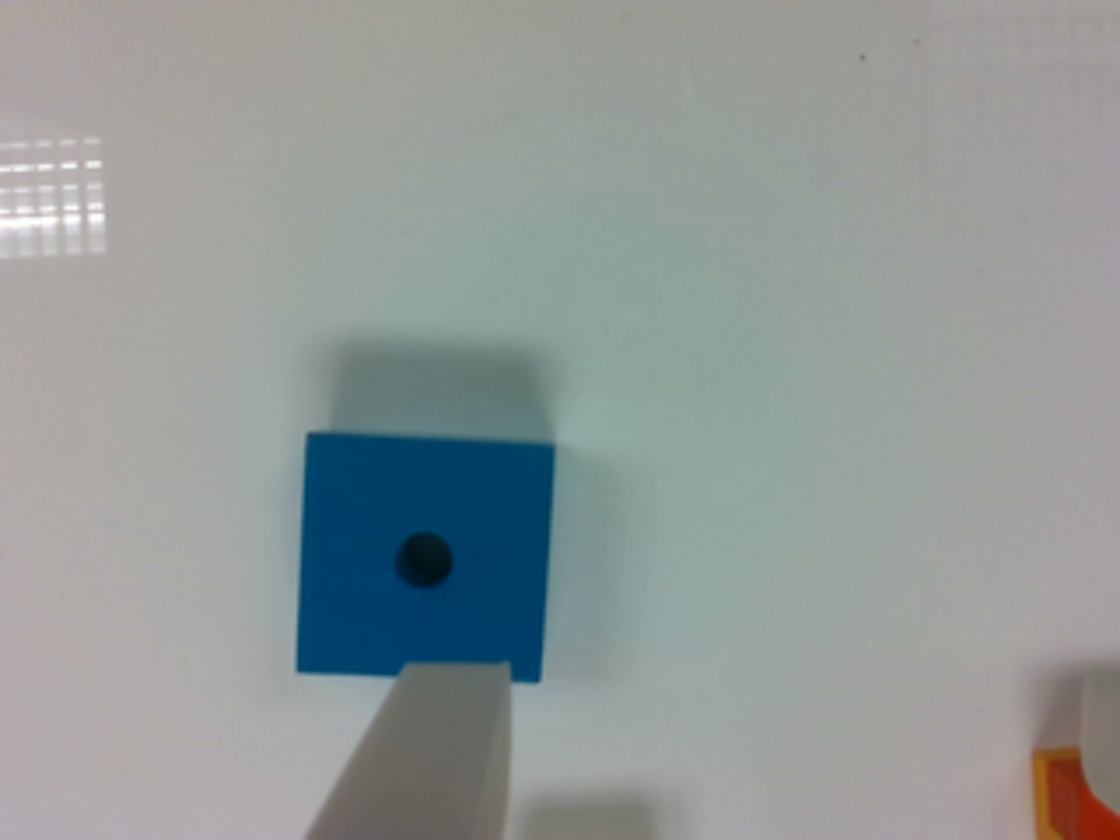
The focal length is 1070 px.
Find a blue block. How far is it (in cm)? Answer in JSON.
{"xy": [376, 491], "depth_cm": 30.3}
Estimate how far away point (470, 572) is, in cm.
30.2
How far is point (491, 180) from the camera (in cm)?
33.4
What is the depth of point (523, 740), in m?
0.332
